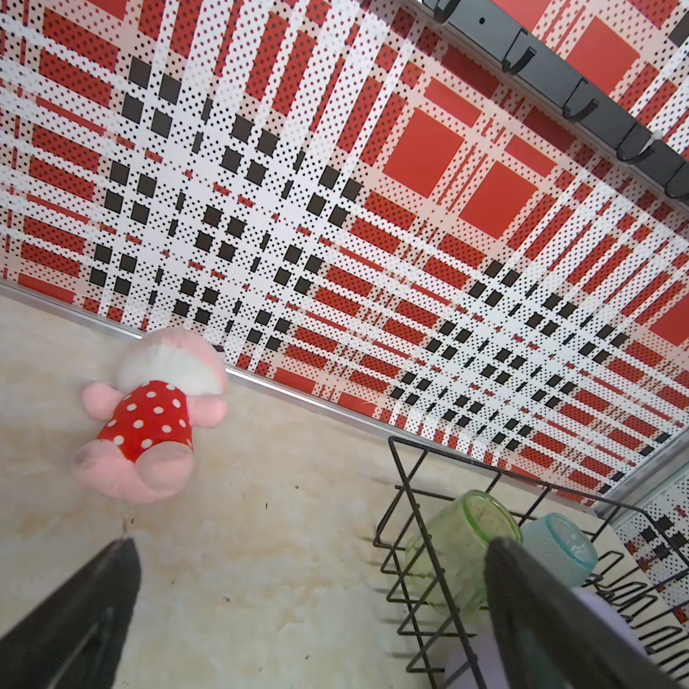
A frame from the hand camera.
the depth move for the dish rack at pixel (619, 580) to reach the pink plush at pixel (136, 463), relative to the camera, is closer
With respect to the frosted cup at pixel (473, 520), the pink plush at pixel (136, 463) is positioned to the left in the frame.
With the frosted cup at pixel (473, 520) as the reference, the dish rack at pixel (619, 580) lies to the right in the picture.
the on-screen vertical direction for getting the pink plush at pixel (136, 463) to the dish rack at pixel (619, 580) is down
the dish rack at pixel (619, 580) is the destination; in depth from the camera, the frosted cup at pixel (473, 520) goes farther
